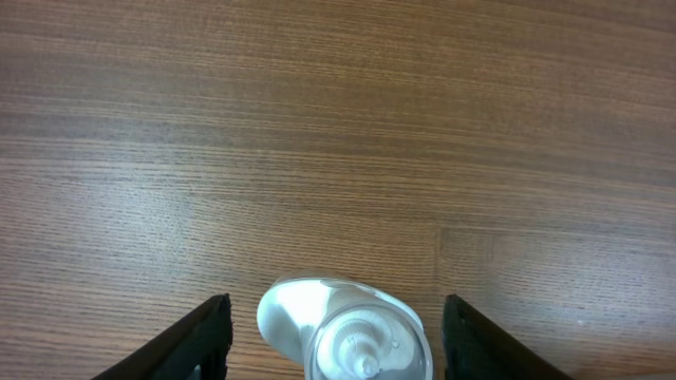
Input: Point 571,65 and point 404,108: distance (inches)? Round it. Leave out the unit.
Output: 6
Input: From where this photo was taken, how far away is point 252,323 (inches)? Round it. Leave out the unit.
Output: 8
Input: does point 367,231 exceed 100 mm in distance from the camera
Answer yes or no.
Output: Yes
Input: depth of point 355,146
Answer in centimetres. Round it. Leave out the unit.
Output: 24
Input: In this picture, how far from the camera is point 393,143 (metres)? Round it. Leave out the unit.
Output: 0.24
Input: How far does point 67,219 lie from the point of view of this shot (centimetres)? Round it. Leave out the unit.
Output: 21
